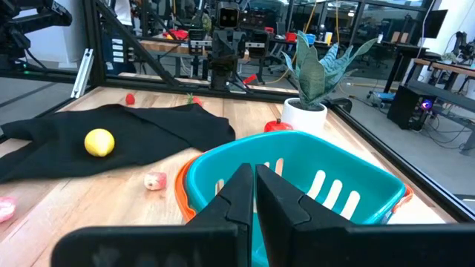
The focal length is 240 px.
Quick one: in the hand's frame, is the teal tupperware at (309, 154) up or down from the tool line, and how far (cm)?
Down: 9.9 centimeters.

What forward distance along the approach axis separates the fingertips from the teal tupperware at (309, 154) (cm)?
Approx. 22.9 centimeters.

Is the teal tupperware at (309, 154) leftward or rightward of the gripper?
Right.

